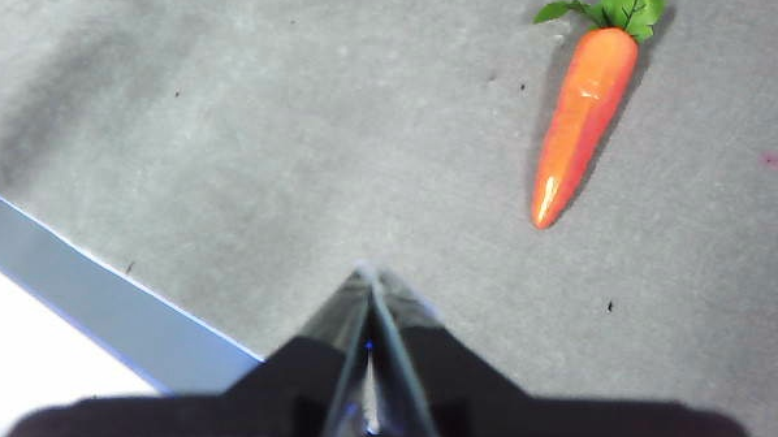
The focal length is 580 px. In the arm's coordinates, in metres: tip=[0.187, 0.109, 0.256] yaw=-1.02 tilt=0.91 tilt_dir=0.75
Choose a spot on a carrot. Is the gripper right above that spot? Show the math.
Carrot: pixel (603, 63)
Where the gripper would land: (473, 415)
Error right in the picture ≈ 0.104 m
Error up in the picture ≈ 0.204 m
Picture right, in the arm's axes = (cos(yaw), sin(yaw)) = (cos(-1.02), sin(-1.02)) = (0.523, -0.852)
Picture up, in the arm's axes = (-sin(yaw), cos(yaw)) = (0.852, 0.523)
Move = error right * picture right + error up * picture up = 0.104 * (0.523, -0.852) + 0.204 * (0.852, 0.523) = (0.228, 0.018) m
Target = tip + move = (0.187, 0.109) + (0.228, 0.018) = (0.415, 0.127) m
Distance to move = sqrt(0.228^2 + 0.018^2) = 0.229 m
Lined up (within 0.02 m)? 0.229 >= 0.02, so no
